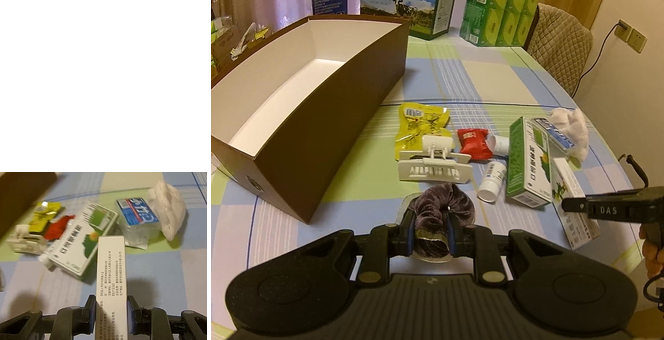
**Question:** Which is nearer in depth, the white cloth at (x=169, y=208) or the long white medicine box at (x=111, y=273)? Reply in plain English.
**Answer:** Weighing the white cloth at (x=169, y=208) against the long white medicine box at (x=111, y=273) for camera distance, the nearer is the long white medicine box.

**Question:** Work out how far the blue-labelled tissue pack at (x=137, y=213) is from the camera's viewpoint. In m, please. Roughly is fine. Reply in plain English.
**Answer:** Relative to the camera, the blue-labelled tissue pack at (x=137, y=213) sits at a depth of 0.27 m.

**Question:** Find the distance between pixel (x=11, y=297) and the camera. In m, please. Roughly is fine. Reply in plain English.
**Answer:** The depth of pixel (x=11, y=297) is 0.29 m.

